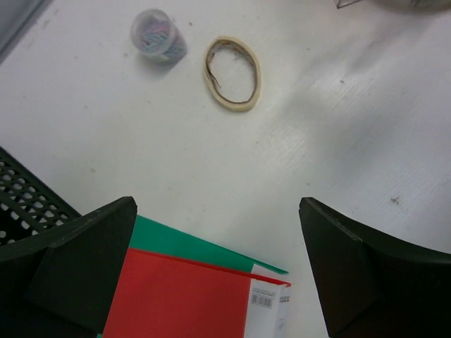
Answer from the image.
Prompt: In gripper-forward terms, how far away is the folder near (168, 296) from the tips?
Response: 23 mm.

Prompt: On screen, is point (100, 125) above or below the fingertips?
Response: Above.

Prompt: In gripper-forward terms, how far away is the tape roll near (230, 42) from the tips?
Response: 299 mm.

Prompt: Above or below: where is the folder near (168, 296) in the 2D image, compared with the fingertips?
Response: Below.

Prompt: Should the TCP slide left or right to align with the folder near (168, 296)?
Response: Left.

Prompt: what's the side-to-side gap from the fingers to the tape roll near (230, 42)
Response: 11 mm to the right.

